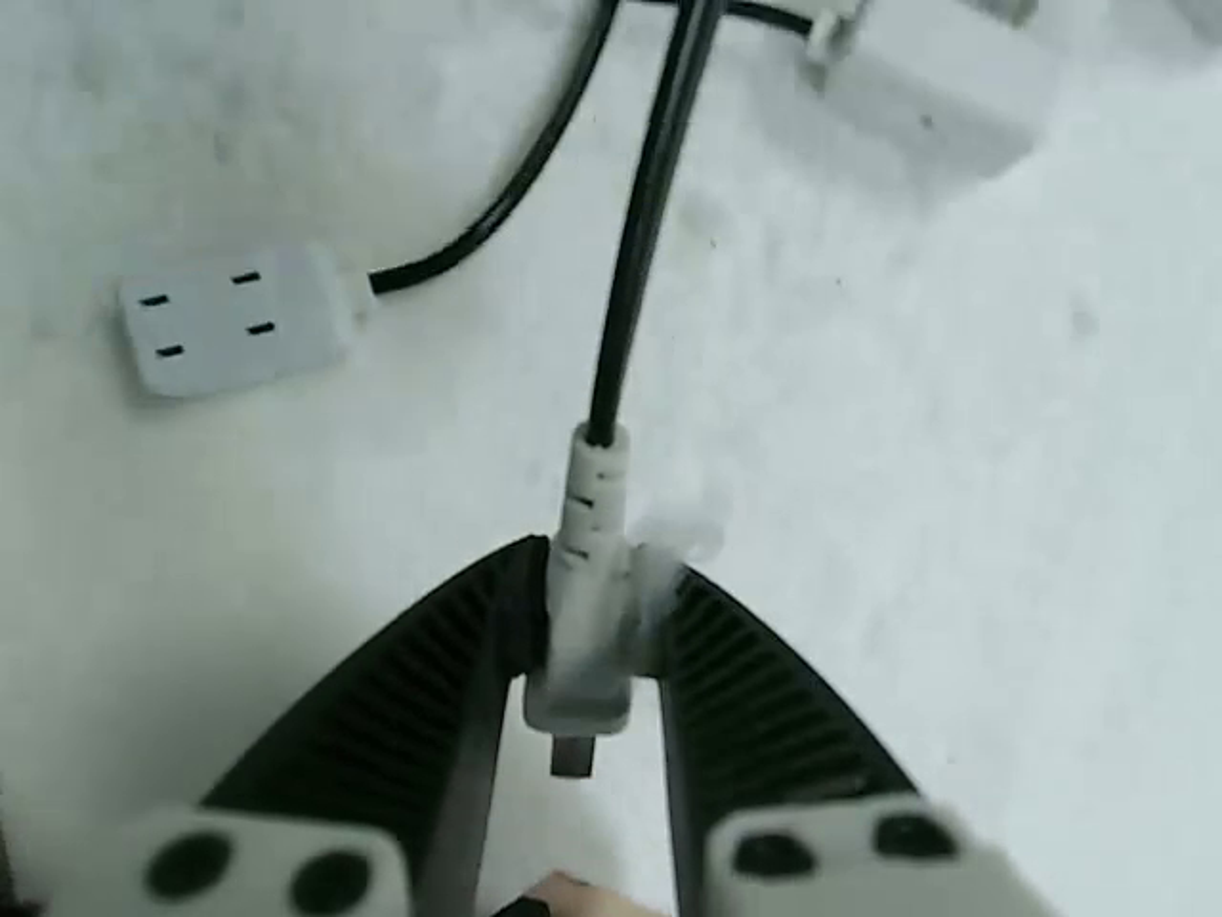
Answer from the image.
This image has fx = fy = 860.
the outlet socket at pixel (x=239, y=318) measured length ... 2.3 inches
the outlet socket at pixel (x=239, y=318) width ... 1.2 inches
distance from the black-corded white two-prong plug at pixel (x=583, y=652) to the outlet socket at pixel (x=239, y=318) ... 5.4 inches
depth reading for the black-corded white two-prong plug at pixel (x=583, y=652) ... 5.0 inches
